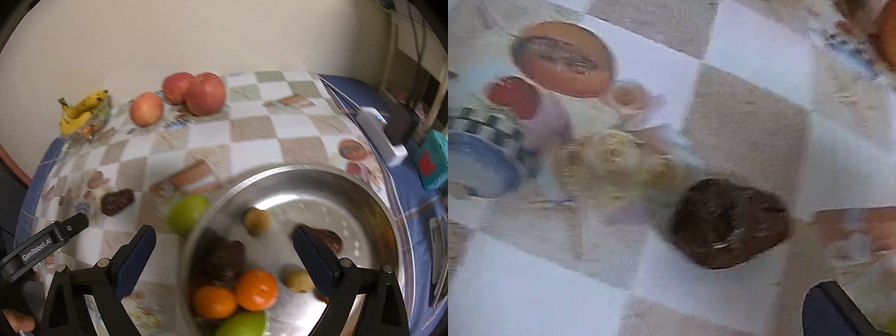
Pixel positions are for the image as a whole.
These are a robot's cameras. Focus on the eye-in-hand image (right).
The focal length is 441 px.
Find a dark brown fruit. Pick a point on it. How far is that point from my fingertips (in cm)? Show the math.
Where the fingertips would meet: at (615, 265), depth ≈ 13.1 cm
Dark brown fruit: at (729, 232), depth ≈ 15.9 cm
Ahead = object depth - fingertip depth = 15.9 - 13.1 = 2.8 cm
Right of the fingertips ≈ 4.2 cm
Down from the fingertips ≈ -0.4 cm
Total distance = √(ahead² + right² + down²) = √(2.8² + 4.2² + (-0.4)²) = 5.1 cm
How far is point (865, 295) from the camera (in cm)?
19.1
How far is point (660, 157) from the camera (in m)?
0.198
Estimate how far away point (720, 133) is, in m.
0.210
